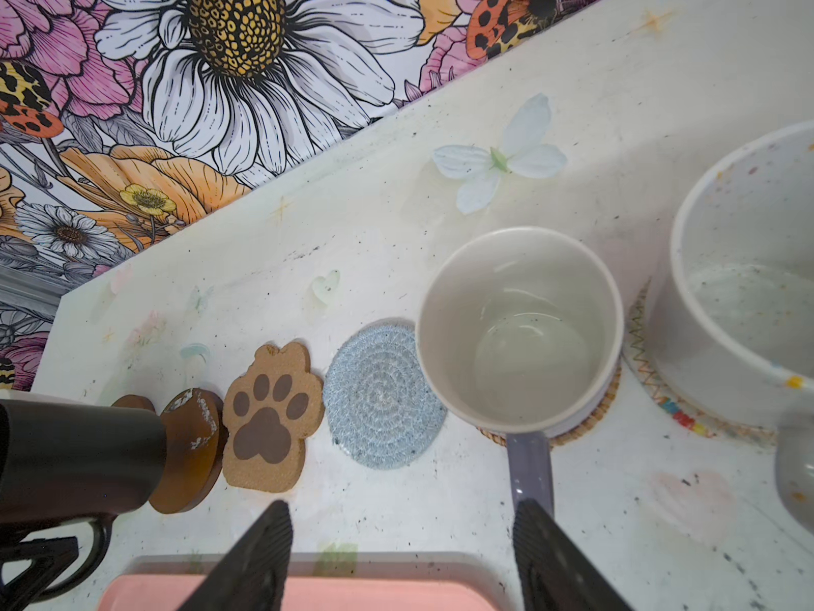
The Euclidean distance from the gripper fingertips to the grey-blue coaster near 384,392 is 16.6 cm.
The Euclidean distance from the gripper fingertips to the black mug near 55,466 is 26.3 cm.
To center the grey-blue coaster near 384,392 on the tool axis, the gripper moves 1.6 cm to the left and 7.5 cm down.
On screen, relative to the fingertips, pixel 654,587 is lower.
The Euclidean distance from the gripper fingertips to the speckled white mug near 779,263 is 21.5 cm.
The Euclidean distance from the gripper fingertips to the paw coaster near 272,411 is 23.9 cm.
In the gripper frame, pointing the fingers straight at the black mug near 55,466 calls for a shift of 22.8 cm to the left and 9.1 cm down.
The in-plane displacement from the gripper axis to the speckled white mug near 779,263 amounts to 18.6 cm to the right and 3.5 cm up.
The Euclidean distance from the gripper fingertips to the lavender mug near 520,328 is 15.6 cm.
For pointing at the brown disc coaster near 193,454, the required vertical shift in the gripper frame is down.
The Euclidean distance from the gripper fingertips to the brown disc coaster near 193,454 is 30.7 cm.
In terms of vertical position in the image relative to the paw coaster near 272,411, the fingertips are further down.
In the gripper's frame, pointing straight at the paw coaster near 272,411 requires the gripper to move down.
